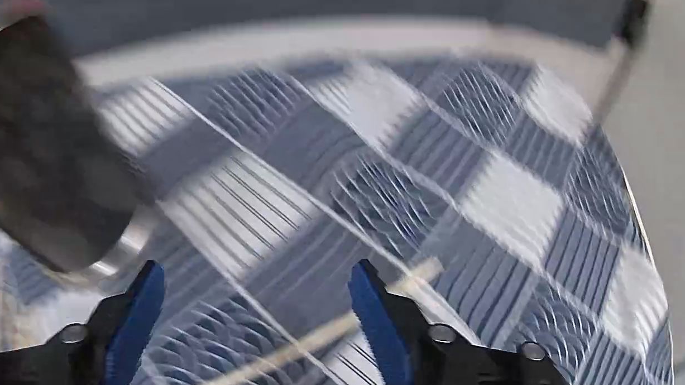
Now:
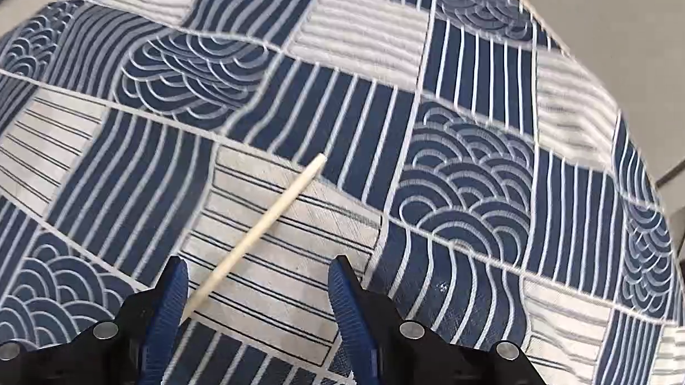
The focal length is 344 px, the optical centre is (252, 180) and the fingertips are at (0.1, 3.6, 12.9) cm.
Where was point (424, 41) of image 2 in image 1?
[552, 225]
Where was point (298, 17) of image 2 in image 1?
[468, 172]
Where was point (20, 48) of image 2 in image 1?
[224, 102]
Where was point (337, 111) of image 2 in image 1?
[478, 268]
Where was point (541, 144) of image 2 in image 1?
[601, 323]
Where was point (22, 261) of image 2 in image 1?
[197, 304]
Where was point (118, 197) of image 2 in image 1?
[317, 289]
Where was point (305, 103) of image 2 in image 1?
[460, 256]
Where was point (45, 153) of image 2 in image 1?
[245, 221]
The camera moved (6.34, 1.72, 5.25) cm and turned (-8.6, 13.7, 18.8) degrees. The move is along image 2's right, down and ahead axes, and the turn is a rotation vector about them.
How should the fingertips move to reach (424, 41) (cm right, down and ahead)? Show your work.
Same point in image 1: (552, 225)
Lens distortion: too large to triangulate
Estimated depth: about 16.9 cm
Right of the camera: about 9.9 cm
Down from the camera: about -8.0 cm
From the fingertips = (right, down, depth) - fingertips = (9.9, -8.0, 16.9) - (0.1, 3.6, 12.9) = (9.8, -11.6, 4.0) cm
Would closing now pinch that exact spot? no
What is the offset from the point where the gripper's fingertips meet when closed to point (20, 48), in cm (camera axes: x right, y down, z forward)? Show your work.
Same point in image 1: (224, 102)
Lens distortion: too large to triangulate
Estimated depth: about 21.5 cm
Right of the camera: about -18.6 cm
Down from the camera: about -10.5 cm
From the fingertips = (right, down, depth) - fingertips = (-18.6, -10.5, 21.5) - (0.1, 3.6, 12.9) = (-18.7, -14.1, 8.6) cm
Would closing now pinch that exact spot? no
